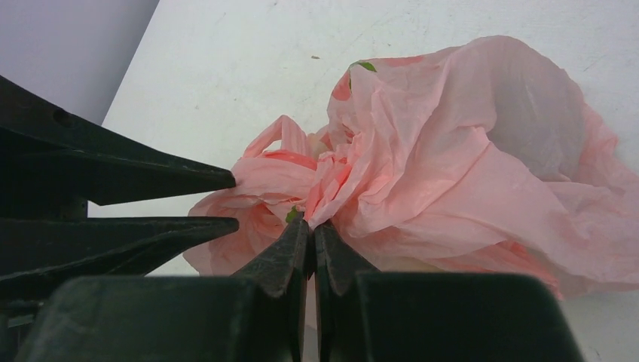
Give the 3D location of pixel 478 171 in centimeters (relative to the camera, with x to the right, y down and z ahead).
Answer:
(6.5, -0.4, 13.2)

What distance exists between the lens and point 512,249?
6.05 inches

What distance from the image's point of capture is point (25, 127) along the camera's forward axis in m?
0.112

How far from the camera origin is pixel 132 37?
0.625 meters

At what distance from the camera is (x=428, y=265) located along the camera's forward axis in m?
0.153

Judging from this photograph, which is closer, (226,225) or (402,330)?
(402,330)

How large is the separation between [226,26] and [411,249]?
0.470 metres

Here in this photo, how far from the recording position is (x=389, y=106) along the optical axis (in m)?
0.137

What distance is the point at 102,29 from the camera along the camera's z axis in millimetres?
583

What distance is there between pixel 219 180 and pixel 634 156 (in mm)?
289

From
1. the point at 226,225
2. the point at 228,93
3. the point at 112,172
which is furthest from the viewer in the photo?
the point at 228,93

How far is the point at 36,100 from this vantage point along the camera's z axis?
0.119m

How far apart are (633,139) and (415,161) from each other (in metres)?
0.216

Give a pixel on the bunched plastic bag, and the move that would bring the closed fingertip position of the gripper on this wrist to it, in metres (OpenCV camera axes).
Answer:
[467, 173], offset (0.064, -0.021, -0.017)

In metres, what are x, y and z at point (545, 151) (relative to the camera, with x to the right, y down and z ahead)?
(0.130, -0.017, 0.184)

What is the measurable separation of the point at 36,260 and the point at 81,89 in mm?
620

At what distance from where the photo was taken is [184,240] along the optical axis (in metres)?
0.155

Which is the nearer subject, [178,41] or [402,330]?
[402,330]
